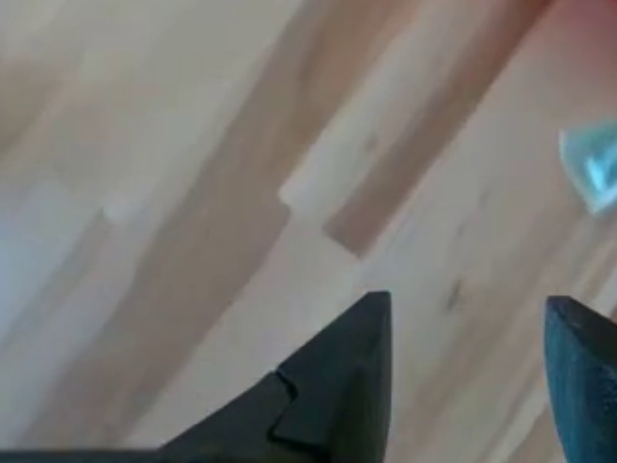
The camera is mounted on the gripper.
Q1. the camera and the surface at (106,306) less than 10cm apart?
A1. No.

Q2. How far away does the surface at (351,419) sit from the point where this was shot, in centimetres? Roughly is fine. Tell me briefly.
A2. The range from the camera to the surface at (351,419) is 7cm.

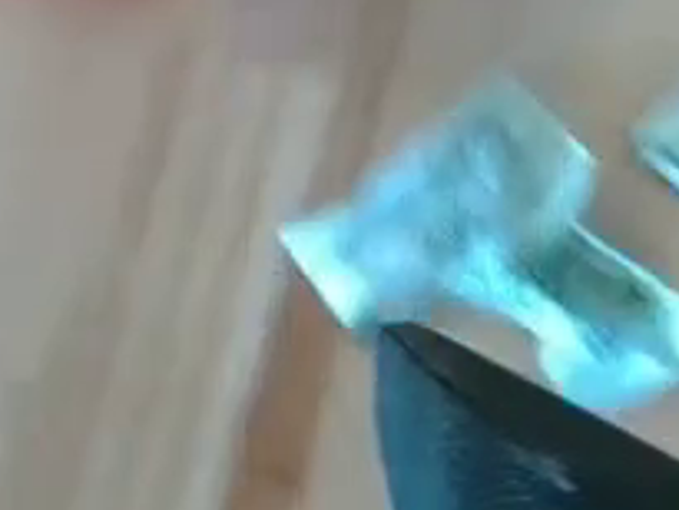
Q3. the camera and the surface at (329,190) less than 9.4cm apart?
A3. No.

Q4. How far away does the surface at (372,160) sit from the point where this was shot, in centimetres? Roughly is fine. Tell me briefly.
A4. The range from the camera to the surface at (372,160) is 23cm.

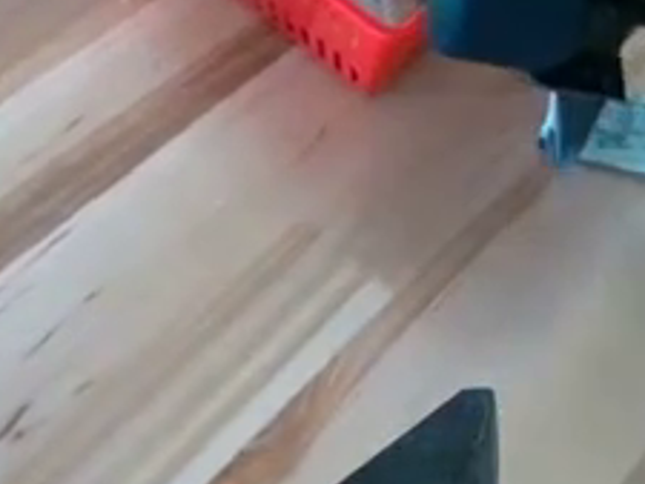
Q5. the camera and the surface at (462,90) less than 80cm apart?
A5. Yes.

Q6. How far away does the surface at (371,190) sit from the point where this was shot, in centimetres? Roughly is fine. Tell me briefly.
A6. The range from the camera to the surface at (371,190) is 32cm.

